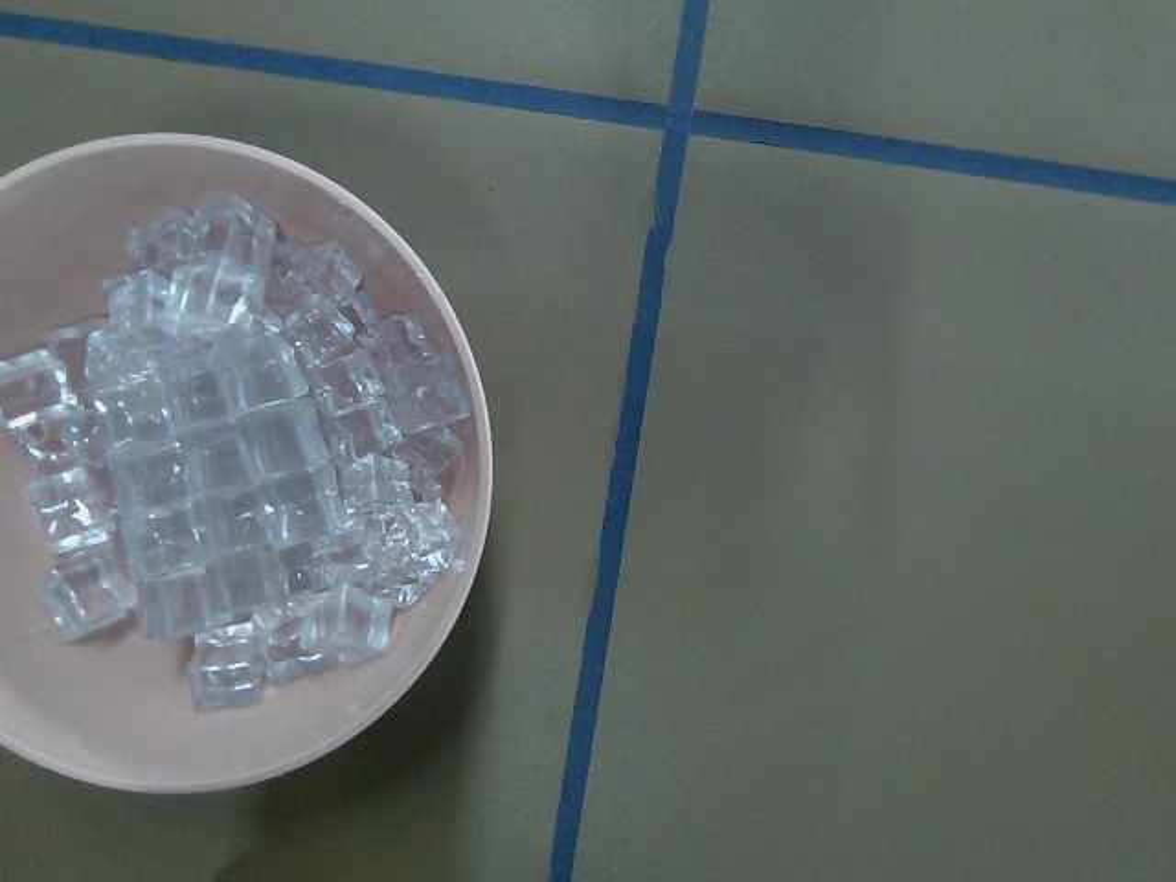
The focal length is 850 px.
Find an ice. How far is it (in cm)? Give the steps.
Position in the image: (226, 669)
Opposite edges: (218, 627), (233, 706)
Size in the image = sqrt((233 - 218)^2 + (706 - 627)^2) = 80 px
Real size ≈ 2.9 cm
Depth = focal length * real size / size in the image = 850 * 2.9 / 80 = 30.8 cm
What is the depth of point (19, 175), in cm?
25.7
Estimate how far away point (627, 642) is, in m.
0.35
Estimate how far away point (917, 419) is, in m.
0.35
